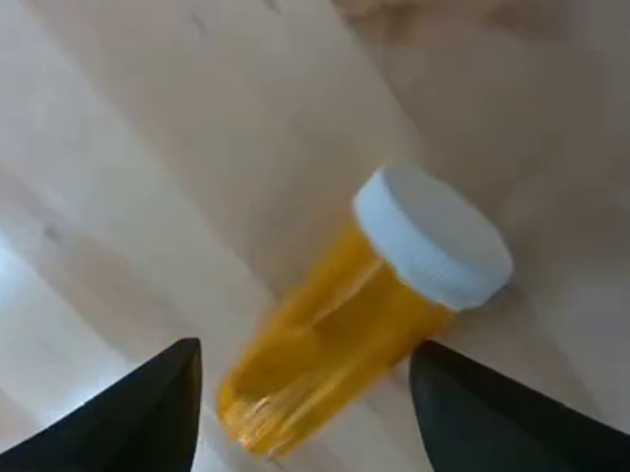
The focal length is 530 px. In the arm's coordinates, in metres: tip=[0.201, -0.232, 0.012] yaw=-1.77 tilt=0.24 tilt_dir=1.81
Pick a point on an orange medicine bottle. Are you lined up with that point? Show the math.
Orange medicine bottle: at (345, 339)
Going straight down, the gripper lands at: (309, 362)
Gap right in the picture ≈ 0.007 m
Gap up in the picture ≈ 0.006 m
Picture right, in the arm's axes = (cos(yaw), sin(yaw)) = (cos(-1.77), sin(-1.77)) = (-0.198, -0.980)
Picture up, in the arm's axes = (-sin(yaw), cos(yaw)) = (0.980, -0.198)
Move = gap right × picture right + gap up × picture up = 0.007 × (-0.198, -0.980) + 0.006 × (0.980, -0.198) = (0.004, -0.008) m
Goal = tip + move = (0.201, -0.232) + (0.004, -0.008) = (0.205, -0.240) m
Length of the move = √(0.004² + (-0.008)²) = 0.009 m
Lined up (within 0.02 m)? 0.009 < 0.02, so yes
